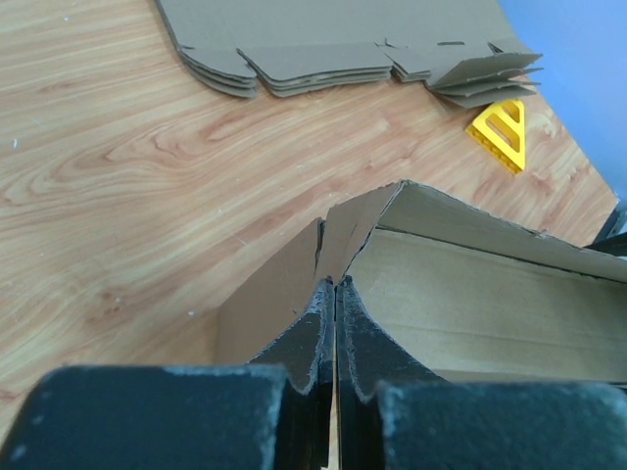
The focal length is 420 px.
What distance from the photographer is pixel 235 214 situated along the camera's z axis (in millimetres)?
366

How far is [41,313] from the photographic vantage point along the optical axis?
0.28 m

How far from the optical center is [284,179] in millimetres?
399

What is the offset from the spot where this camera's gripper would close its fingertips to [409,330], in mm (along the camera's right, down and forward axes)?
(34, 23, 32)

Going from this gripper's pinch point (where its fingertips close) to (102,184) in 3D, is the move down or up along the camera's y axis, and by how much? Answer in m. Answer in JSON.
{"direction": "up", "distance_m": 0.057}

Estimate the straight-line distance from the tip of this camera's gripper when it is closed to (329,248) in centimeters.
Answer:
2.4

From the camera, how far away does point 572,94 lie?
679mm

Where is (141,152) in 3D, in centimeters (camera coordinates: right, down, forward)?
(-13.9, -6.7, 35.1)

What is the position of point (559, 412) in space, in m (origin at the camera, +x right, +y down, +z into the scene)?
(0.019, 0.014, 0.031)

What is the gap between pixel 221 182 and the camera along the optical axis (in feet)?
1.22

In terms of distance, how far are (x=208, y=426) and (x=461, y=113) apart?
23.26 inches

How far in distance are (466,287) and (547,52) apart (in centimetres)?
66.2

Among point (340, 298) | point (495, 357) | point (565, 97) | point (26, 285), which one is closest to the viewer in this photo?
point (340, 298)

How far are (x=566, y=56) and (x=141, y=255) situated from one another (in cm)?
70.6

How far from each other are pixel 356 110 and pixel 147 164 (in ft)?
0.77

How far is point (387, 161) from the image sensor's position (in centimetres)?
46.5

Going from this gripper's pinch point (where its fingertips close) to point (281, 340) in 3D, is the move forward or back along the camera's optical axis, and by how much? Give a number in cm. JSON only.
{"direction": "back", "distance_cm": 5.7}

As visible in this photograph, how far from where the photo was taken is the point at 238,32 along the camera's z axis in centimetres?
42.8

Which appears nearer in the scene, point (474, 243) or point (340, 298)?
point (340, 298)

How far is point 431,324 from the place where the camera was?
186 mm

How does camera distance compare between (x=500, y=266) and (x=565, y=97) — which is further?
(x=565, y=97)

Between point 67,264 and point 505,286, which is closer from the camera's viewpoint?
point 505,286

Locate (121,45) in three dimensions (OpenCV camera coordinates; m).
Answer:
(-0.166, -0.165, 0.378)

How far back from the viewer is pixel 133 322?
0.998 ft

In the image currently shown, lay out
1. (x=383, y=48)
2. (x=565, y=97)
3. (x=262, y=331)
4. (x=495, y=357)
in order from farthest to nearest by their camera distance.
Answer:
(x=565, y=97) → (x=383, y=48) → (x=262, y=331) → (x=495, y=357)

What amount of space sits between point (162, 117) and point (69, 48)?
89 millimetres
